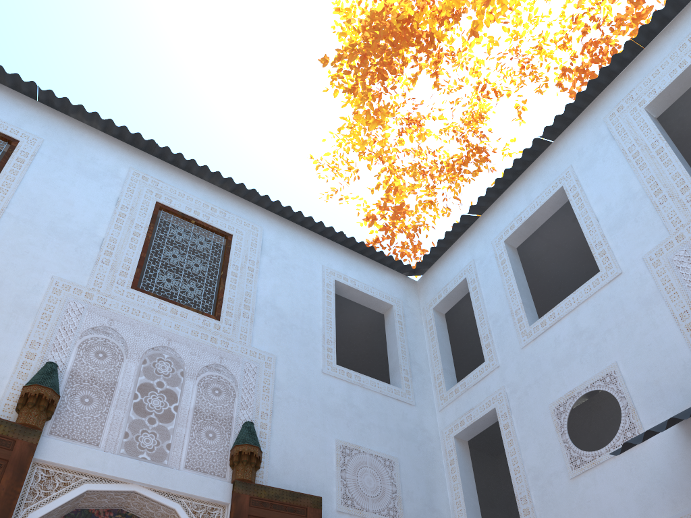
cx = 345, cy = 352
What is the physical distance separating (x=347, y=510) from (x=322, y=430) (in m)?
0.60

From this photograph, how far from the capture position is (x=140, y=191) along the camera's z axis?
4.58 m

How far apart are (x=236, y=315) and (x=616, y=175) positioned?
2.89 metres

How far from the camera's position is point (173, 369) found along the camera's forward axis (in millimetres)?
3813

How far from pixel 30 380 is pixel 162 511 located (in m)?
1.01

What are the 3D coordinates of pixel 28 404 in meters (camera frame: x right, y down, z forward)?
(-1.64, 0.27, 3.07)

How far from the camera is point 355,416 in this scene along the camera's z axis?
4489mm

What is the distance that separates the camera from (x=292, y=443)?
4.01m

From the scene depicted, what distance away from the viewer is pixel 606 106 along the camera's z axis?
4.48 m

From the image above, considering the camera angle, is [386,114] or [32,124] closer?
[32,124]

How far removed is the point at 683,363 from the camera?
10.7 feet

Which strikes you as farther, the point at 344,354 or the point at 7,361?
the point at 344,354

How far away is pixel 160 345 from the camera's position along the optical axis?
387 cm

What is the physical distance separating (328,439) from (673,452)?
7.05 ft

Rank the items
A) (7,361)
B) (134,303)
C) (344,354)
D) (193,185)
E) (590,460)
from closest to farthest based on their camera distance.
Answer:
(7,361) → (590,460) → (134,303) → (193,185) → (344,354)

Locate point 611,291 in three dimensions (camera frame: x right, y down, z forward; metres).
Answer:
(1.73, -0.40, 3.85)

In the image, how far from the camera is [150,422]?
3.51 meters

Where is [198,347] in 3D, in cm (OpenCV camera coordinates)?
(-100, -3, 402)

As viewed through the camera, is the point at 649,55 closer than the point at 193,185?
Yes

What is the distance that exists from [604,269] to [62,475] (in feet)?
11.6

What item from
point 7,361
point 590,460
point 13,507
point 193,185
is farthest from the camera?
point 193,185

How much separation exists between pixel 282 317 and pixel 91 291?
1.43 metres

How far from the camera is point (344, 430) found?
14.3ft
